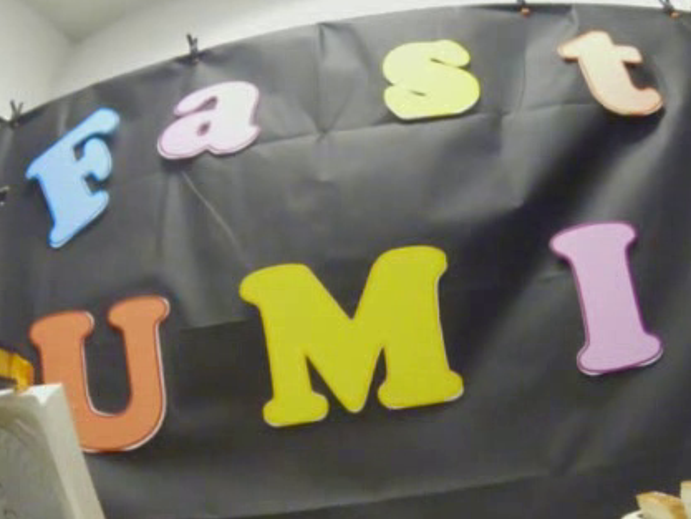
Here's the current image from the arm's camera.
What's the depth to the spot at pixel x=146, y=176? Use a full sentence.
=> The camera sees the spot at pixel x=146, y=176 at a depth of 42.5 in.
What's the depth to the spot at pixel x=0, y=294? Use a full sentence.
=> The camera sees the spot at pixel x=0, y=294 at a depth of 40.4 in.
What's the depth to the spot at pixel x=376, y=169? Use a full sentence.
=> The camera sees the spot at pixel x=376, y=169 at a depth of 38.8 in.
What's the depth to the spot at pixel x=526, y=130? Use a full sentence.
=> The camera sees the spot at pixel x=526, y=130 at a depth of 38.1 in.
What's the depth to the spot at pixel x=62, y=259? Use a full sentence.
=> The camera sees the spot at pixel x=62, y=259 at a depth of 40.8 in.
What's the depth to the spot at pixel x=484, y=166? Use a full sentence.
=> The camera sees the spot at pixel x=484, y=166 at a depth of 37.8 in.
